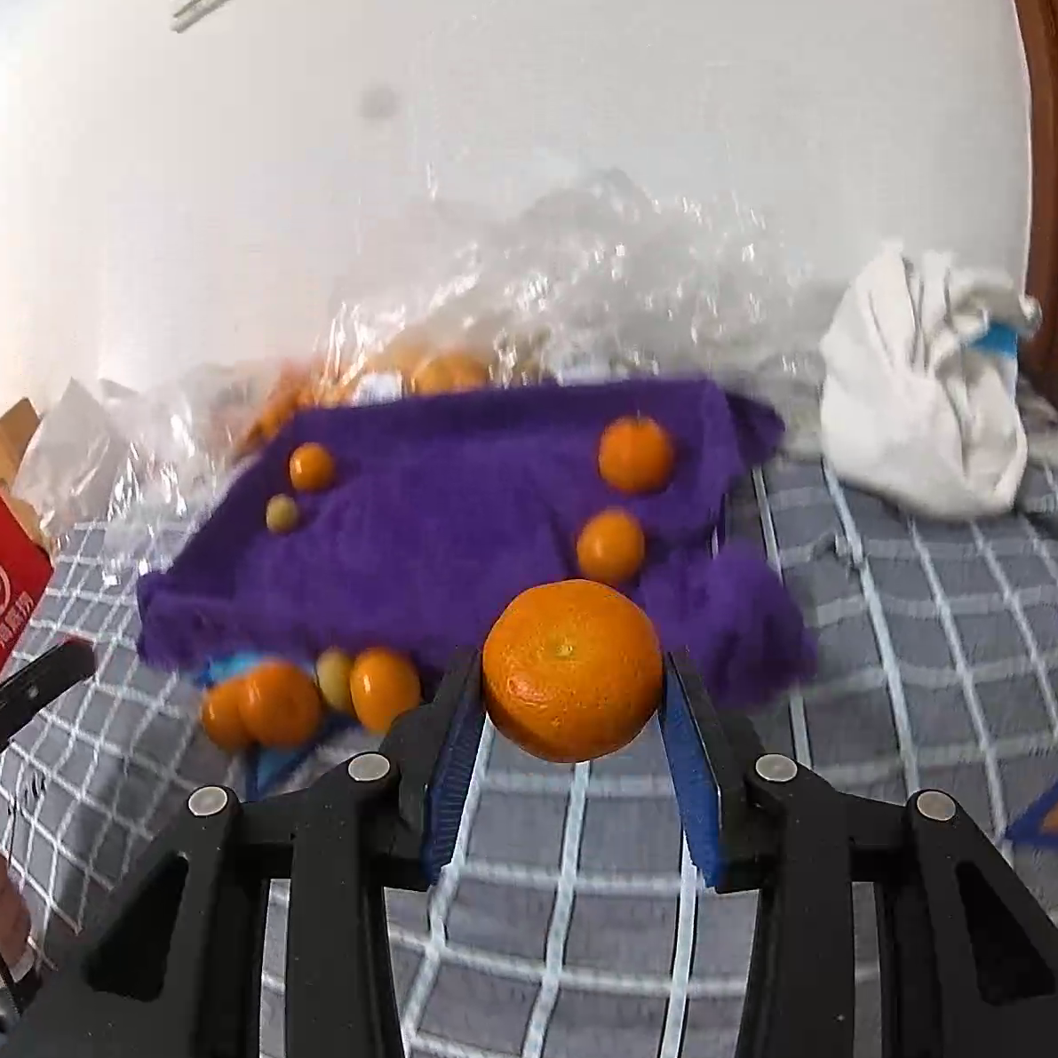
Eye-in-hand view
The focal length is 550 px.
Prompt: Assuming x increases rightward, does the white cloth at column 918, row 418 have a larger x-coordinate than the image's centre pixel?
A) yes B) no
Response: A) yes

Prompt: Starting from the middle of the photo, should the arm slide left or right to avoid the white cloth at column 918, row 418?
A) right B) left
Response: B) left

